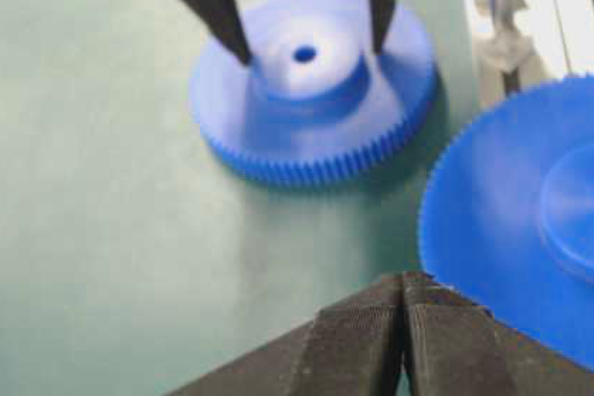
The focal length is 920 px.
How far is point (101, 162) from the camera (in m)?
0.447
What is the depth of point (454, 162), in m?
0.356
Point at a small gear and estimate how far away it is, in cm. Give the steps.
Location: (318, 110)
Edge pixels: (208, 144), (422, 27)
Apparent size = sqrt((422 - 208)^2 + (144 - 27)^2) = 244 px
Actual size ≈ 11.7 cm
Depth = focal length * actual size / apparent size = 920 * 11.7 / 244 = 44.1 cm
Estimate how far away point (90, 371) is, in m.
0.387
